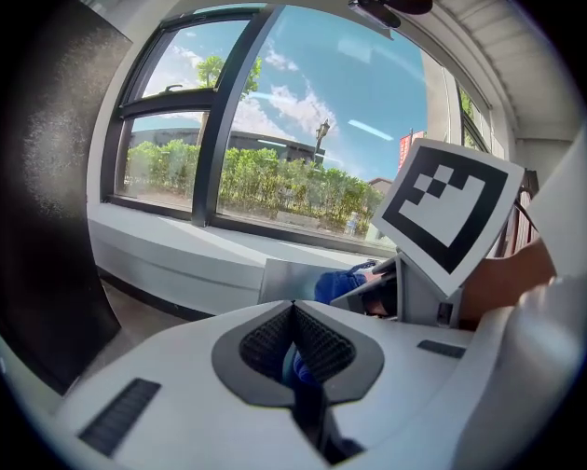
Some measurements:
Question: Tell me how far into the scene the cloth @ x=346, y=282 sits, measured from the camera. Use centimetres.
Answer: 15.7 centimeters

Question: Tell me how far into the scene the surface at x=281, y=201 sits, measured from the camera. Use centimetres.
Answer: 75.9 centimeters

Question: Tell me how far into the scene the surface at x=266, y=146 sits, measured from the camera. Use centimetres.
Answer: 66.0 centimeters

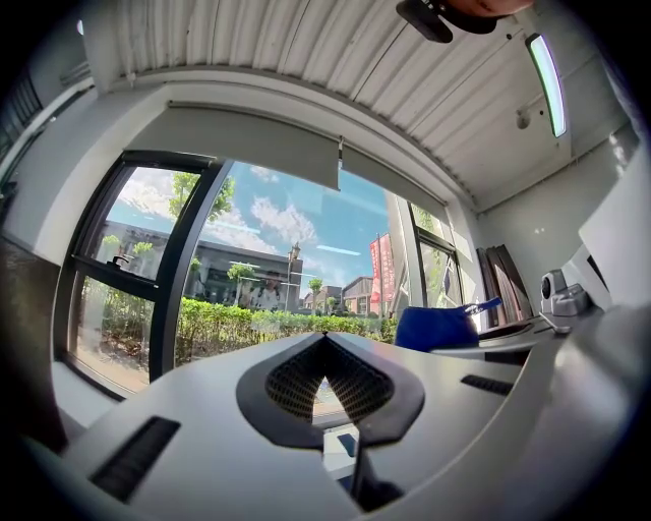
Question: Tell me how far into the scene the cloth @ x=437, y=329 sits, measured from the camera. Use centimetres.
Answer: 10.4 centimeters

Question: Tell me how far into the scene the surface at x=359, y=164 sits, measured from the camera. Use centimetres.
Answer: 123.1 centimeters

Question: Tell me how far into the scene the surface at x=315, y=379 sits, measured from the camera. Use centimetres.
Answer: 9.2 centimeters

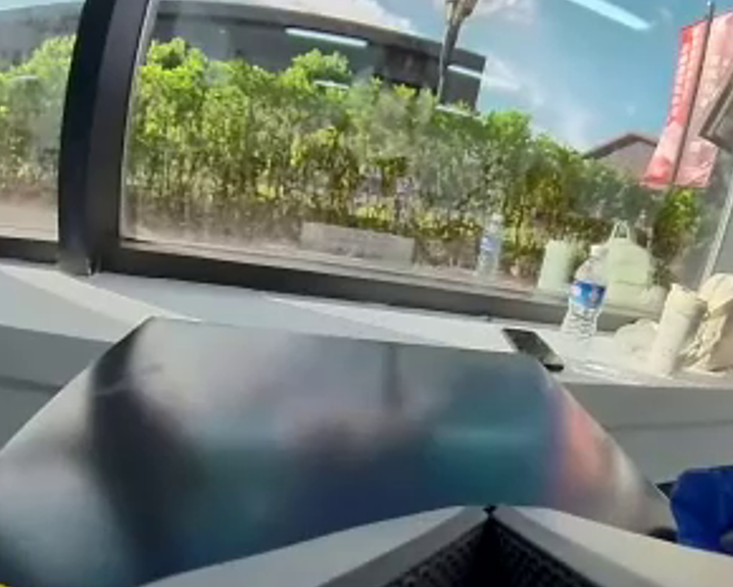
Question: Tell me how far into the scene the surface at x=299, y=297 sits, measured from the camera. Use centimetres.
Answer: 79.9 centimeters

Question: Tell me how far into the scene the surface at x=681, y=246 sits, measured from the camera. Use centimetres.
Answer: 92.0 centimeters

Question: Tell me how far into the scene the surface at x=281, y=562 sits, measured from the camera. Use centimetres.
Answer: 7.7 centimeters

